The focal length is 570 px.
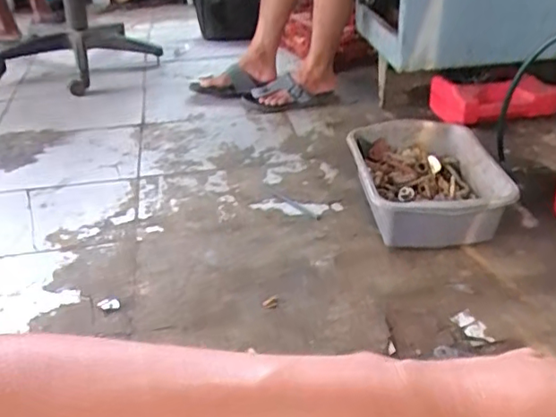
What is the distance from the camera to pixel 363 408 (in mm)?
232

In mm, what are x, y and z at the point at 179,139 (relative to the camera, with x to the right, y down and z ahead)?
(-224, -158, 1306)

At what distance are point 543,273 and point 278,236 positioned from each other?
0.45 metres

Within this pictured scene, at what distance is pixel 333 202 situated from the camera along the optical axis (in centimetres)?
113.0

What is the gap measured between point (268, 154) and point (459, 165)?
408mm

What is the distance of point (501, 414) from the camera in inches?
9.22

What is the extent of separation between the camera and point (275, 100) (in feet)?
4.49

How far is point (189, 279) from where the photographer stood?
983mm

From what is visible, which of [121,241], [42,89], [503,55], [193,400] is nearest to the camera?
[193,400]

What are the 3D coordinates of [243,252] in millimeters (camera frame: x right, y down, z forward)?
(-62, 79, 1026)

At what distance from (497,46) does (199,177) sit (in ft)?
2.18

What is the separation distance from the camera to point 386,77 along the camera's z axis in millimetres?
1305

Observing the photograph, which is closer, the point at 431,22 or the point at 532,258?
the point at 532,258

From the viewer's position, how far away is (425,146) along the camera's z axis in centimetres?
112.2

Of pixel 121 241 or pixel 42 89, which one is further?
pixel 42 89

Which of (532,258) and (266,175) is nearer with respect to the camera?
(532,258)

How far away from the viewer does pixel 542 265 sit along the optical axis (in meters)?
0.94

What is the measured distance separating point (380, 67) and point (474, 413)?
1.12 meters

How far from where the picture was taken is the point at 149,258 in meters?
1.03

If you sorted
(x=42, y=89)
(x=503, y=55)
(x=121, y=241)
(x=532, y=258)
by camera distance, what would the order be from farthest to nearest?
1. (x=42, y=89)
2. (x=503, y=55)
3. (x=121, y=241)
4. (x=532, y=258)

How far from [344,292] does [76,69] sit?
788 mm

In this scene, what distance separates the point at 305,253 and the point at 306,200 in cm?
16.9

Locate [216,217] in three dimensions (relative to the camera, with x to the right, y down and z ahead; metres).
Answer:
(-0.118, 0.018, 1.097)
